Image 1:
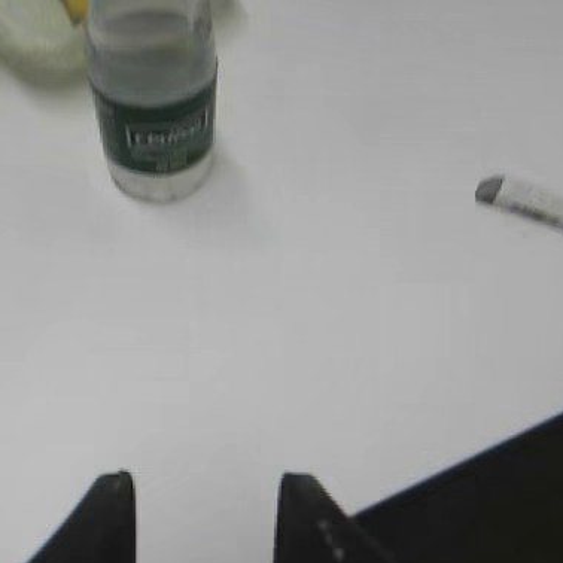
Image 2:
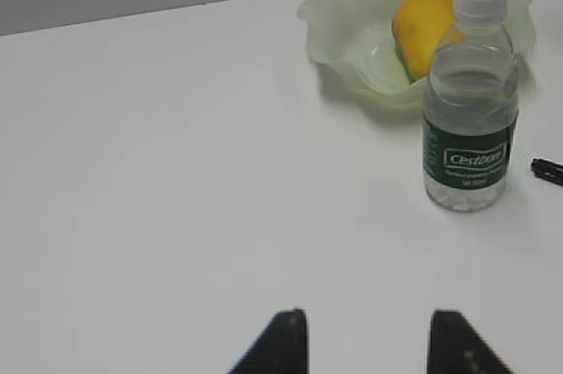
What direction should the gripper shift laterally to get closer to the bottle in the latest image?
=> right
